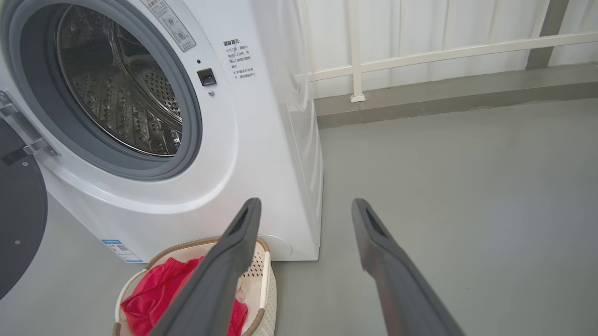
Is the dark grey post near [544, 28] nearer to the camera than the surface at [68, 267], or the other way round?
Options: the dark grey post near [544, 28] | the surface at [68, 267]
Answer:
the surface at [68, 267]
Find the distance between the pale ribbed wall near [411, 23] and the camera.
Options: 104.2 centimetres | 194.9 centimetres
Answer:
104.2 centimetres
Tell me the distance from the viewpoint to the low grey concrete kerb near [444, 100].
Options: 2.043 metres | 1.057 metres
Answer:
1.057 metres
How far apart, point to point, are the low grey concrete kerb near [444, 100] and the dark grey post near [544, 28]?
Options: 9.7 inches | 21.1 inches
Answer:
21.1 inches
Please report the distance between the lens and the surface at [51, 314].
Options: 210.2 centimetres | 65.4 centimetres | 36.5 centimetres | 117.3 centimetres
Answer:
65.4 centimetres
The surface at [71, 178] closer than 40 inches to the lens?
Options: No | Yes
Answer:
Yes
